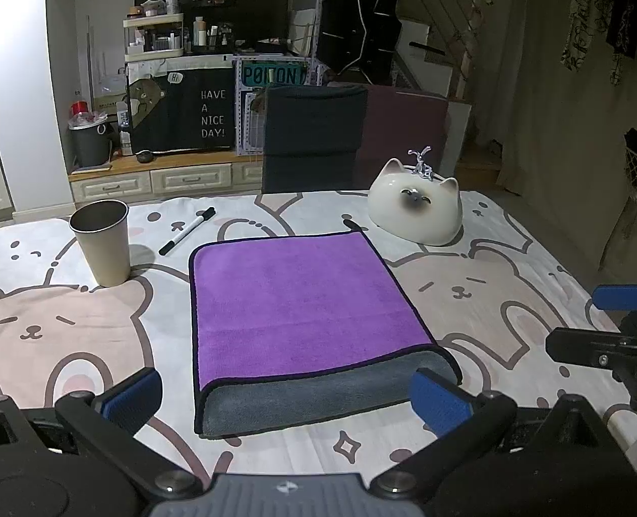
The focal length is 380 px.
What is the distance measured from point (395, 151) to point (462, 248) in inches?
64.65

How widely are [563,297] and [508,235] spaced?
0.191 metres

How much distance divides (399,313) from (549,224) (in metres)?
2.693

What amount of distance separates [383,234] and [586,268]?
90.56 inches

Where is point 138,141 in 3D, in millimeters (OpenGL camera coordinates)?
(-1035, 701, -1956)

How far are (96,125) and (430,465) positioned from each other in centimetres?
228.3

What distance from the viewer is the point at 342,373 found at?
0.400 meters

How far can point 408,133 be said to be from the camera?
211.4 cm

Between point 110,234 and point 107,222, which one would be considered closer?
point 110,234

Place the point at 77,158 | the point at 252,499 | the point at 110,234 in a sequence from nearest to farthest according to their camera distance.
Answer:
the point at 252,499 → the point at 110,234 → the point at 77,158

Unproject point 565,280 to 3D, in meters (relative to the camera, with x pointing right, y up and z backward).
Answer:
(0.484, -0.035, -0.621)

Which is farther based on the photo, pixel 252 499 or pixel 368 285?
pixel 368 285

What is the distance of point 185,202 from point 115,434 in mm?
649

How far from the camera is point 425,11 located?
6.140ft

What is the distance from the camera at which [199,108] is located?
1.956m

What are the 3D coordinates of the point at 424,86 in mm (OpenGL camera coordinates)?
(691, 1095, -2166)

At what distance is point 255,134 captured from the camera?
6.820 feet

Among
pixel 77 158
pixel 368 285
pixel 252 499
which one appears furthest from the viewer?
pixel 77 158

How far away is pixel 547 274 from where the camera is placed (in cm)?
63.0

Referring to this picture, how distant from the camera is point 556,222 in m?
2.523

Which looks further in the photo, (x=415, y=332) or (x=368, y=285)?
(x=368, y=285)

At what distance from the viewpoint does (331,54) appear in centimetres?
186.1

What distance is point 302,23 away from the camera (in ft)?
6.258
